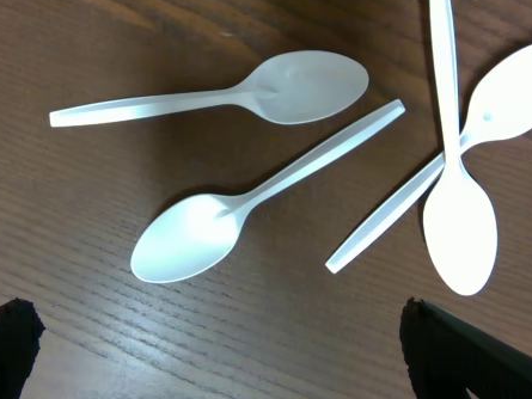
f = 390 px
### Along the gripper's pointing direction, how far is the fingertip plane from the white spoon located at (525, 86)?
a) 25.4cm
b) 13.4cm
b)

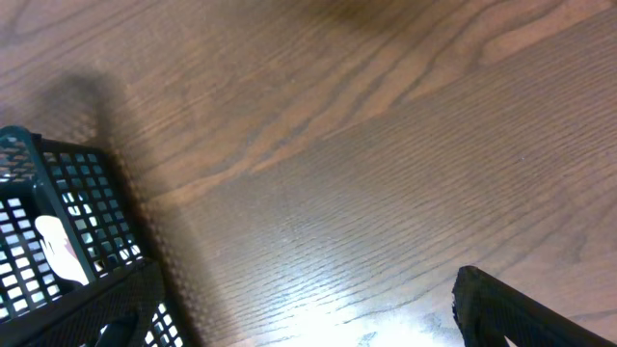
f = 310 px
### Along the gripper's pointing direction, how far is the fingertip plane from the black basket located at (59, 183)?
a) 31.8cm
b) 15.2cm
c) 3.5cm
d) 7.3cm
b)

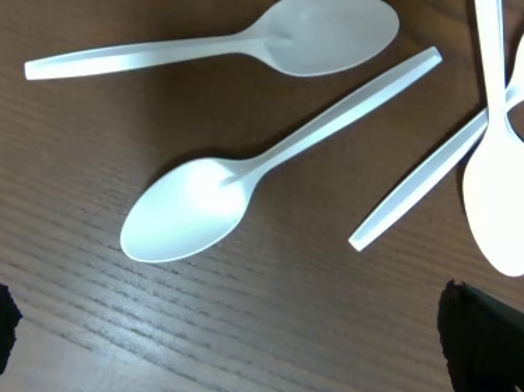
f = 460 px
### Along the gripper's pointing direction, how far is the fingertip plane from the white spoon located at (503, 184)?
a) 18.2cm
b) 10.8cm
b)

